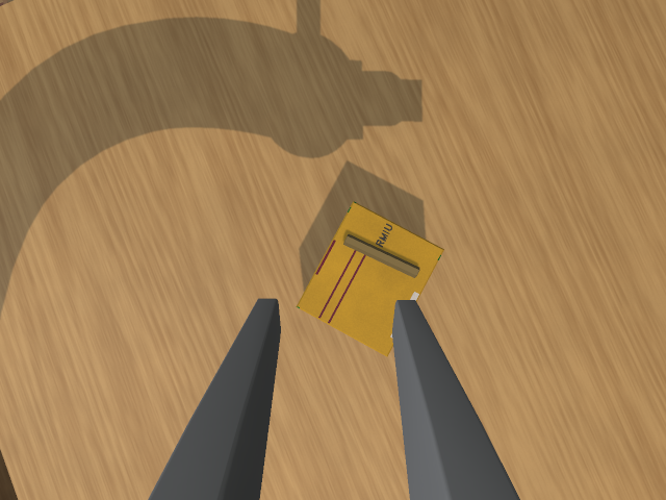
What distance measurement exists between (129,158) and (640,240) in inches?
13.48

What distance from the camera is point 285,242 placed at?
271mm

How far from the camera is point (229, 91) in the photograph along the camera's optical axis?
27.7 centimetres

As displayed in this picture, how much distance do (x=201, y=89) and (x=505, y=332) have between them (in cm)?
26.0

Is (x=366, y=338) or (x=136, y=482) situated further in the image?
(x=136, y=482)

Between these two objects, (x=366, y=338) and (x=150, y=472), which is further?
(x=150, y=472)

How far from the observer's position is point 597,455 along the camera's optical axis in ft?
0.85

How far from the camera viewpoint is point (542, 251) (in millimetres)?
266

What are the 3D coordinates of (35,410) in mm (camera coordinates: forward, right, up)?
(270, -197, -107)

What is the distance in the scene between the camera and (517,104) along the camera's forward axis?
0.889 feet

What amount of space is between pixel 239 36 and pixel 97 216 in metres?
0.16

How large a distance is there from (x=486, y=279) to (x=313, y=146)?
144 millimetres

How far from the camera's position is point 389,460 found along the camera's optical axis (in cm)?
26.2

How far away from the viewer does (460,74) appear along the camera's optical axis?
0.897 feet

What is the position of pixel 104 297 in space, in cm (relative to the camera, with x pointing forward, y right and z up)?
(27.3, -15.3, -3.2)

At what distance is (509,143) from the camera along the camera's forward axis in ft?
0.89
